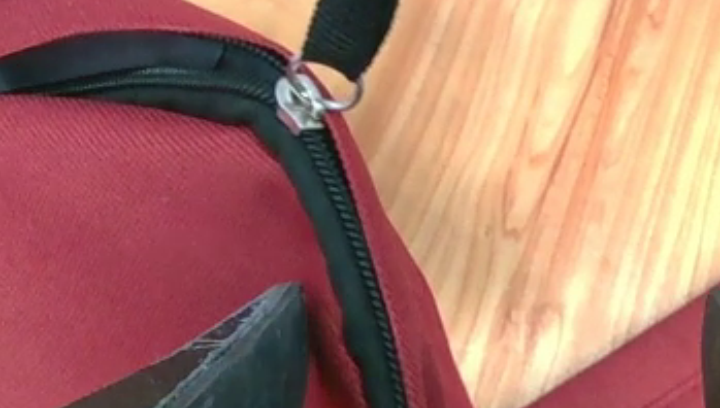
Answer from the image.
Is the zipper at (349, 246) set back farther from the camera than pixel (357, 36)?
Yes.
Which is nearer to us in this shot, pixel (289, 312) or pixel (469, 137)?
Pixel (289, 312).
Which sits in front relative to the camera, pixel (351, 46) or pixel (421, 149)?
Pixel (351, 46).
What's the camera's distance to pixel (69, 260), in centimetres?
Around 20.1 cm.
Camera-to-pixel (271, 11) range, in centimetres?
Around 28.4 cm.
distance from the zipper at (349, 246) to pixel (469, 137), in centimetres?
Around 12.6 cm.
